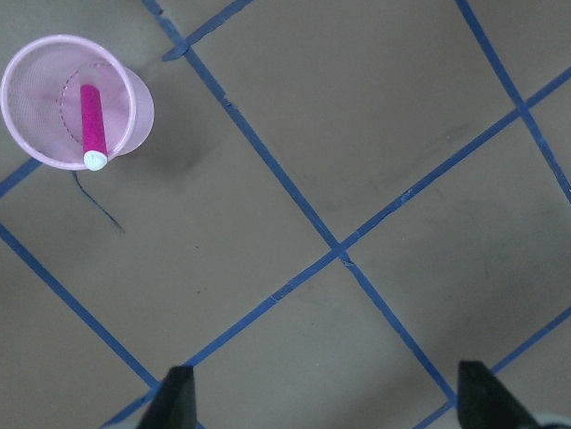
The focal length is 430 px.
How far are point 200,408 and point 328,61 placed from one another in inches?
15.12

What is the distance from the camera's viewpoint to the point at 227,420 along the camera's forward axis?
47.6 cm

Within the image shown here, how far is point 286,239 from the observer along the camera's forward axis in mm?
442

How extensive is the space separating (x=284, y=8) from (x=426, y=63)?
146 mm

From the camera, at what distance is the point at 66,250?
1.372 ft

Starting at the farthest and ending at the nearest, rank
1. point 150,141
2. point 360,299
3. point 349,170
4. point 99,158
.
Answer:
1. point 360,299
2. point 349,170
3. point 150,141
4. point 99,158

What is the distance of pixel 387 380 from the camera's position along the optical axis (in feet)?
1.605

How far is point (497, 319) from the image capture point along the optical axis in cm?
49.0

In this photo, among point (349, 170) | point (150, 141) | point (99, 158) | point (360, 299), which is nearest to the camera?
point (99, 158)

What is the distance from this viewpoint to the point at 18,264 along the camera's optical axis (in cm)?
41.6

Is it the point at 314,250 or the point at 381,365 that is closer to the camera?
the point at 314,250

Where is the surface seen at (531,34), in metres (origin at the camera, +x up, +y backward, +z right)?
(0.179, -0.428, 0.246)

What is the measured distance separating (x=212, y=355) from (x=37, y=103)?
28.8 centimetres

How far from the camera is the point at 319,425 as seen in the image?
490 millimetres

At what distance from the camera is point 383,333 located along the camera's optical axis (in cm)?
47.7

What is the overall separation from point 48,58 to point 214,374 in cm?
33.4

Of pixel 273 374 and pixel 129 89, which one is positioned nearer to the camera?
pixel 129 89

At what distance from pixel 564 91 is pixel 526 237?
15.7 centimetres

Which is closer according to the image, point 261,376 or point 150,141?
point 150,141

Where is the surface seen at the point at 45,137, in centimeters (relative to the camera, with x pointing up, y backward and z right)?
(5.9, -33.5, -18.4)

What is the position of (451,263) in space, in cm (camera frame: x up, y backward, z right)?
(-5.3, -46.9, 18.1)

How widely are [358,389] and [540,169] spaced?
0.312 meters

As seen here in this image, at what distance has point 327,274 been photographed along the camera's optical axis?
0.455 meters
